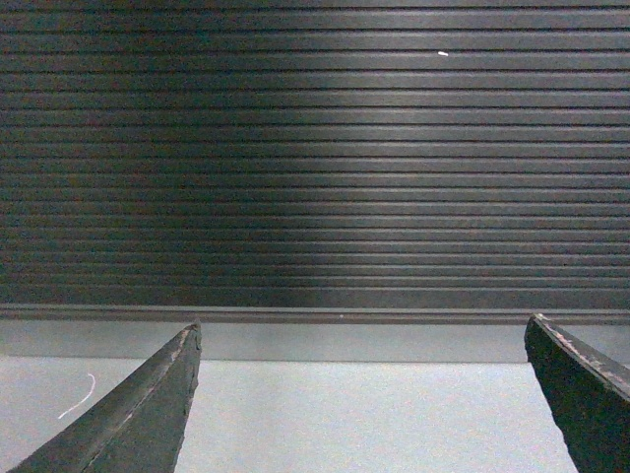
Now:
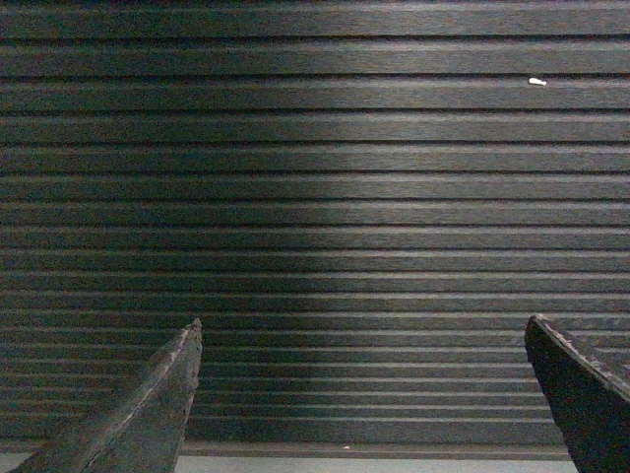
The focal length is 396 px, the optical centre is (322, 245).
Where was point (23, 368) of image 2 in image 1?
[114, 279]
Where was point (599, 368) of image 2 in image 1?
on the gripper
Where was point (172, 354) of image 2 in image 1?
on the gripper
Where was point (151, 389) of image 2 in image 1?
on the gripper
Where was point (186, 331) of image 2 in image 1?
on the gripper
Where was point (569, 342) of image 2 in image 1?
on the gripper
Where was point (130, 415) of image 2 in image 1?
on the gripper
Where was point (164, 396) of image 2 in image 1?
on the gripper
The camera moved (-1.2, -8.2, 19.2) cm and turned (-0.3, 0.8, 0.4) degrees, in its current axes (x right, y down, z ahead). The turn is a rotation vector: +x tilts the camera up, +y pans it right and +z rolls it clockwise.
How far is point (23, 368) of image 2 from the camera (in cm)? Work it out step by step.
Same point in image 1: (114, 279)
Lens distortion: small
Corrected for the turn = (114, 279) rotated by (0.3, -0.8, -0.4) degrees = (107, 279)
Parallax in y = 279 − 368 = -89 px
Pixels from centre = 279 − 245 = 34 px
Depth = (focal length × move down − pixels from centre × move ahead) / parallax = (396 × (-8.2) − 34 × 19.2) / (-89) = (-3247.2 − 652.8) / (-89) = -3900 / (-89) = 43.8 cm
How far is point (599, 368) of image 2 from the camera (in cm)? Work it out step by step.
Same point in image 1: it moves with the camera, so can't triangulate
Estimated depth ≈ 7.5 cm
